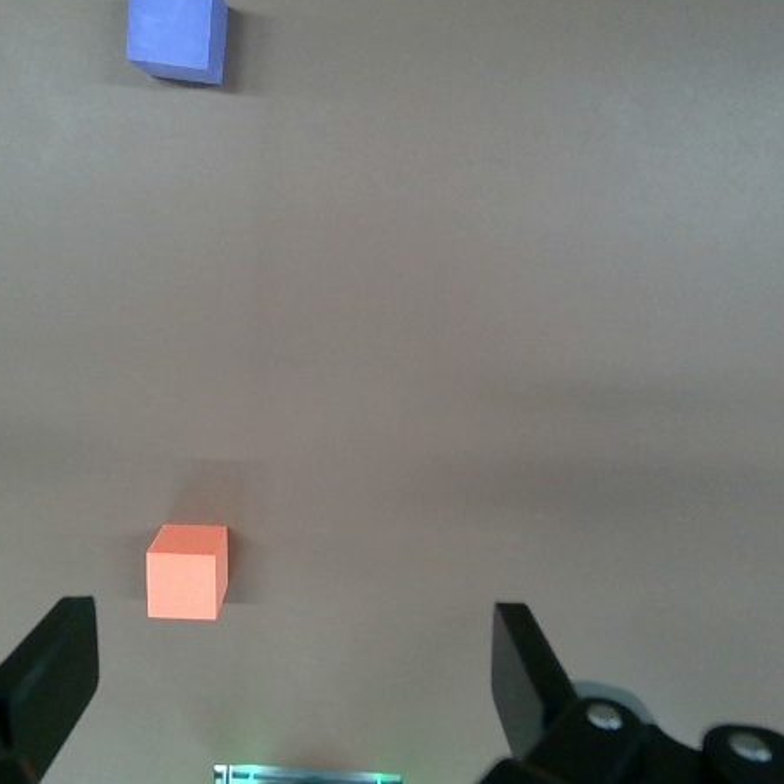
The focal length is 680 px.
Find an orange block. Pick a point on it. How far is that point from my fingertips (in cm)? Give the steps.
Where the fingertips would meet: pixel (300, 614), depth ≈ 16.4 cm
Orange block: pixel (188, 572), depth ≈ 58.1 cm
Forward = object depth - fingertip depth = 58.1 - 16.4 = 41.7 cm
Right of the fingertips ≈ -12.5 cm
Down from the fingertips ≈ 11.6 cm
Distance = sqrt(forward^2 + right^2 + down^2) = sqrt(41.7^2 + (-12.5)^2 + 11.6^2) = 45.1 cm
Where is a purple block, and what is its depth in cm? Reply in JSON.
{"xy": [176, 25], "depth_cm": 48.2}
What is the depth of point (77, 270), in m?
0.58
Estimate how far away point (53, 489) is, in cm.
62.5
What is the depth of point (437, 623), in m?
0.66
